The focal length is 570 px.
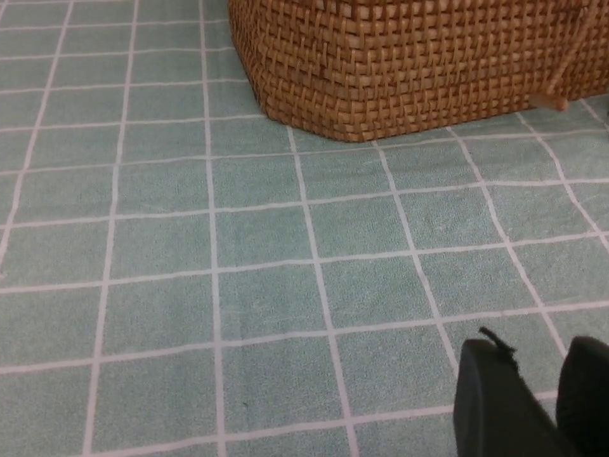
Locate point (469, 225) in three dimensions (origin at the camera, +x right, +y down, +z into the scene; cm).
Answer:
(8.5, -0.1, 29.6)

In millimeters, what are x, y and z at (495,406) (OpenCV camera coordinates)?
(29, 27, 86)

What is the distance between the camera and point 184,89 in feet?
1.220

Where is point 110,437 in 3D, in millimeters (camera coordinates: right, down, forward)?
(-72, 78, 214)

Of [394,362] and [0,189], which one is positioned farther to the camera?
[0,189]

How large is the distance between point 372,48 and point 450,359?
0.526 ft

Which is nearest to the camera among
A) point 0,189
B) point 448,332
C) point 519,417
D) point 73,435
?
point 519,417

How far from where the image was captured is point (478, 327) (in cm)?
25.3

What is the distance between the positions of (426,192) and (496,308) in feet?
0.260

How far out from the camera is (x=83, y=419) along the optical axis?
0.716ft

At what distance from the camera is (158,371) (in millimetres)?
233

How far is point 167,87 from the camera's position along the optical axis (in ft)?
1.222

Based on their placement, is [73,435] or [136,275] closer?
[73,435]

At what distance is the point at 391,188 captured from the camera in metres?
0.314

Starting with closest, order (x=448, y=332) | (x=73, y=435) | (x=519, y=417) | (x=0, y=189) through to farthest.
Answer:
(x=519, y=417) → (x=73, y=435) → (x=448, y=332) → (x=0, y=189)

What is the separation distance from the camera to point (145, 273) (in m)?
0.268

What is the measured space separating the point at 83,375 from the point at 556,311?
8.14 inches

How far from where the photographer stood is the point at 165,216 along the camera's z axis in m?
0.294

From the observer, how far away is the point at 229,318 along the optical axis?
0.829 feet

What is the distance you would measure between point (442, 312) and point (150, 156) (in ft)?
0.596

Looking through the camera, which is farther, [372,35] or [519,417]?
[372,35]

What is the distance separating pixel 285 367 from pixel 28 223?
0.151 m

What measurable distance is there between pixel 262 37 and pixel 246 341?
0.172 metres
